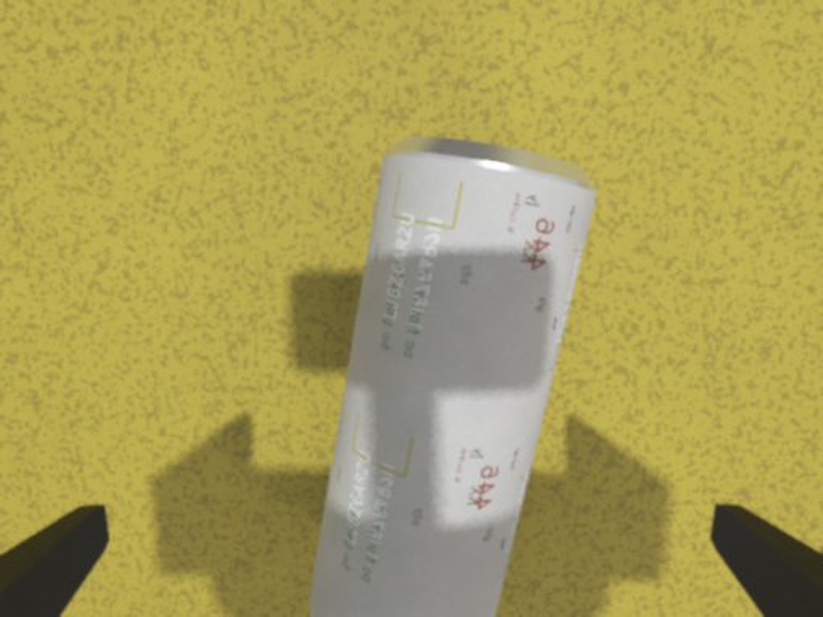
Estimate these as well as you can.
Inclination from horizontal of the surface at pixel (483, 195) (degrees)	5
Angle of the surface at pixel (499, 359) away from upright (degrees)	73
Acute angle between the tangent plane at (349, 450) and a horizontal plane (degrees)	56
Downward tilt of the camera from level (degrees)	79
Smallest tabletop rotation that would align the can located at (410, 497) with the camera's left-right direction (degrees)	80
